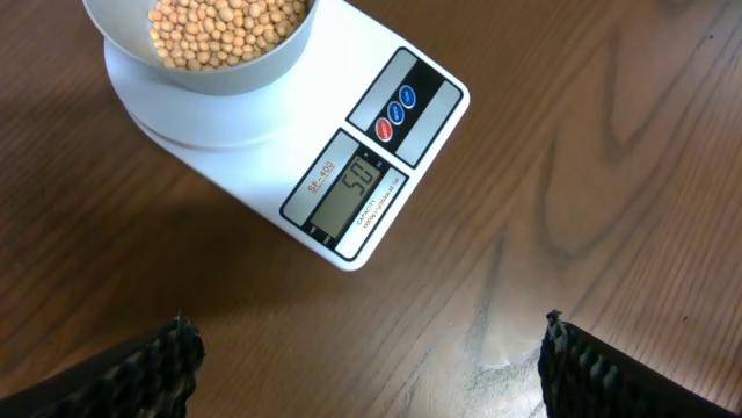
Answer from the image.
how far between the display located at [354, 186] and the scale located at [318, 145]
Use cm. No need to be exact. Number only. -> 3
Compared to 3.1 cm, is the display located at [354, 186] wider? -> no
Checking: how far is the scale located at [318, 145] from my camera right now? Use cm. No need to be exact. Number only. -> 24
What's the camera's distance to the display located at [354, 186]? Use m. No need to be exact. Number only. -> 0.24
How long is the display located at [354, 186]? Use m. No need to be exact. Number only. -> 0.05
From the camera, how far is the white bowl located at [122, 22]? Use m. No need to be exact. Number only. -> 0.19
